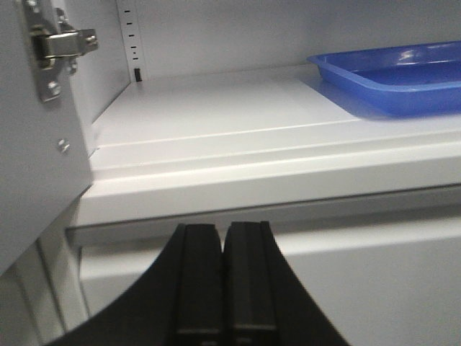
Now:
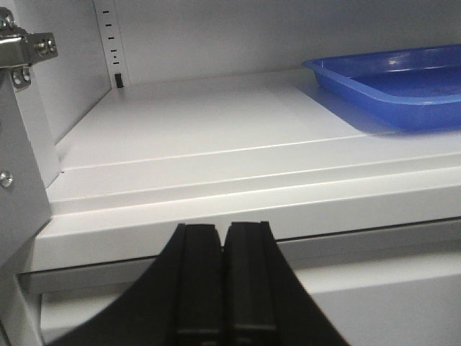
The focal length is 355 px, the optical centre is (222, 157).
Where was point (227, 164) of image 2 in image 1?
[237, 143]
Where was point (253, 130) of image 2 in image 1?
[260, 116]
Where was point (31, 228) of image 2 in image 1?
[77, 189]
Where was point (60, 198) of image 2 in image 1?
[100, 167]
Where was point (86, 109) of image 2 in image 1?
[109, 100]
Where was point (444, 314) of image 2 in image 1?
[424, 273]
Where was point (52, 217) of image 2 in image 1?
[93, 182]
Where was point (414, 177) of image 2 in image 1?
[397, 153]
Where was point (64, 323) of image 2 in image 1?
[101, 271]
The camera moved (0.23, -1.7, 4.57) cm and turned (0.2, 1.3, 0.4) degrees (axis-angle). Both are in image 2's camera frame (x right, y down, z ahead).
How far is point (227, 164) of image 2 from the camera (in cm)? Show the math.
Same point in image 1: (237, 143)
Lens distortion: small
Corrected for the turn = (237, 143) rotated by (-0.2, -1.3, -0.4) degrees = (229, 144)
Shift in y = 144 - 164 = -20 px
Pixels from centre = 144 - 157 = -13 px
Depth = (focal length * move down - pixels from centre * move ahead) / shift = (355 * (-1.7) - (-13) * 4.57) / (-20) = (-603.5 - (-59.41)) / (-20) = -544.09 / (-20) = 27.2 cm
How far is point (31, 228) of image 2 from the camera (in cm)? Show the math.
Same point in image 1: (77, 189)
Lens distortion: small
Corrected for the turn = (77, 189) rotated by (-0.2, -1.3, -0.4) degrees = (68, 192)
Shift in x = 68 - 31 = 37 px
Pixels from centre = 68 - 222 = -154 px
Depth = (focal length * move right - pixels from centre * move ahead) / shift = (355 * 0.23 - (-154) * 4.57) / 37 = (81.65 - (-703.78)) / 37 = 785.43 / 37 = 21.2 cm
